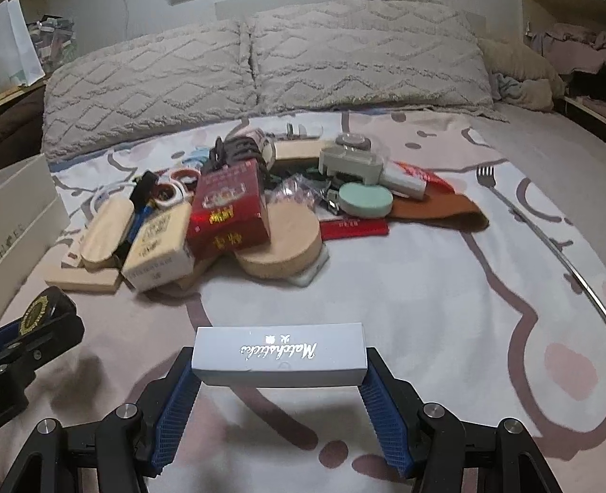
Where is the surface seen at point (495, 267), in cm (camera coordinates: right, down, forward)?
(15.2, 1.2, 19.7)

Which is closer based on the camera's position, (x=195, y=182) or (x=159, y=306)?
(x=159, y=306)

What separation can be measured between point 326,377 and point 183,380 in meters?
0.05

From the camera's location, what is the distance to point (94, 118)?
0.59 meters

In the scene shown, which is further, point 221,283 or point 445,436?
point 221,283

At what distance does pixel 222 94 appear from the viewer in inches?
24.97

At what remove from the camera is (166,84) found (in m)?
0.61

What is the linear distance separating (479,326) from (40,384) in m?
0.32

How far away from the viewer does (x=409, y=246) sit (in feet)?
0.75

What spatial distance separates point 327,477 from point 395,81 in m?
0.77

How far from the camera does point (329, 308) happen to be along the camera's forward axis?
0.602ft

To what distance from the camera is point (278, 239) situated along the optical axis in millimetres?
209

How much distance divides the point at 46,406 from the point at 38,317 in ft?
0.24

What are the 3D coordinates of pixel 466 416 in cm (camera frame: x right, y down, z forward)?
(8.6, 8.3, 11.6)

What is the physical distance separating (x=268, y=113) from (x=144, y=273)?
565 millimetres

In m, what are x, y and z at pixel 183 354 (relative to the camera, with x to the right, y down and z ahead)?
(-0.046, 0.041, 0.100)

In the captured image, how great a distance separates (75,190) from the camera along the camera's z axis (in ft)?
1.36

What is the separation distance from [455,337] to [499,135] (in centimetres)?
57.5

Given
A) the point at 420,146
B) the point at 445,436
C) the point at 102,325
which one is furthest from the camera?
the point at 420,146

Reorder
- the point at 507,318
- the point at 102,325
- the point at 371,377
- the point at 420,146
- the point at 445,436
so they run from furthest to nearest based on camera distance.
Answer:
the point at 420,146, the point at 102,325, the point at 507,318, the point at 371,377, the point at 445,436

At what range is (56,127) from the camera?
1.864ft

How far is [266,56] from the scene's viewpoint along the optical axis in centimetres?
66.0

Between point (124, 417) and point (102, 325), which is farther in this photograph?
point (102, 325)
